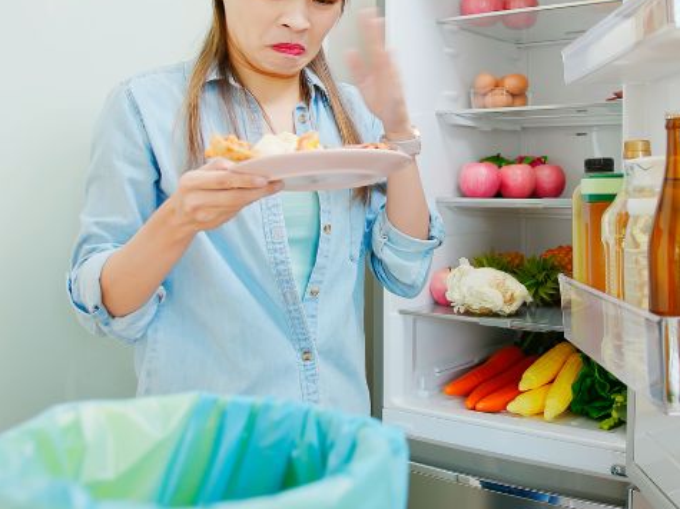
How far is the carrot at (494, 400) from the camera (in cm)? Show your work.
Edges: (474, 410), (517, 387)
True span ≈ 10.9 cm
Span in the image = sqrt((517 - 474)^2 + (410 - 387)^2) = 49 px
Focal length ≈ 770 px
Depth = focal length * true span / span in the image = 770 * 10.9 / 49 = 171.3 cm
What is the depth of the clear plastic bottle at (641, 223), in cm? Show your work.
Edges: (647, 157), (637, 307)
True span ≈ 17.5 cm
Span in the image = sqrt((647 - 637)^2 + (307 - 157)^2) = 150 px
Depth = focal length * true span / span in the image = 770 * 17.5 / 150 = 89.8 cm
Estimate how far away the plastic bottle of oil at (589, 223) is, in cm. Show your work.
Edges: (602, 157), (582, 283)
True span ≈ 17.7 cm
Span in the image = sqrt((602 - 582)^2 + (283 - 157)^2) = 128 px
Depth = focal length * true span / span in the image = 770 * 17.7 / 128 = 106.5 cm
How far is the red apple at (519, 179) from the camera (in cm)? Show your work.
Edges: (499, 181), (535, 181)
True span ≈ 8.8 cm
Span in the image = 535 - 499 = 36 px
Depth = focal length * true span / span in the image = 770 * 8.8 / 36 = 188.2 cm
